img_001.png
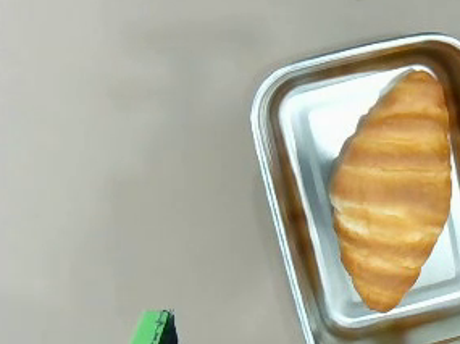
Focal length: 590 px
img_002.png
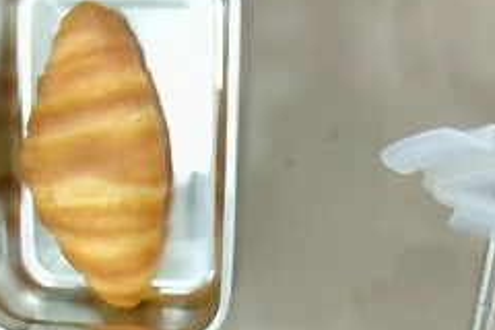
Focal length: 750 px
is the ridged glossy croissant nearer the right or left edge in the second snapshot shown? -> left
